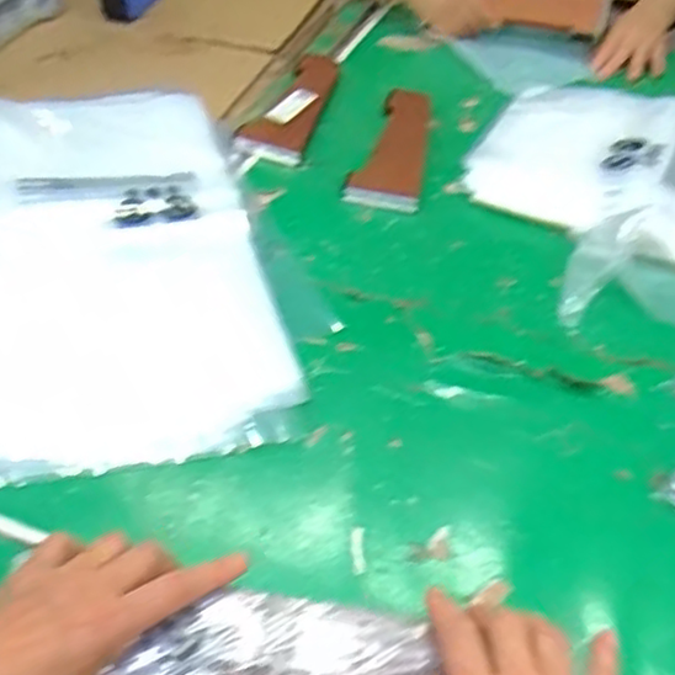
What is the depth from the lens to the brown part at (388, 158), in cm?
94.1
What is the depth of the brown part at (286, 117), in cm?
102.0
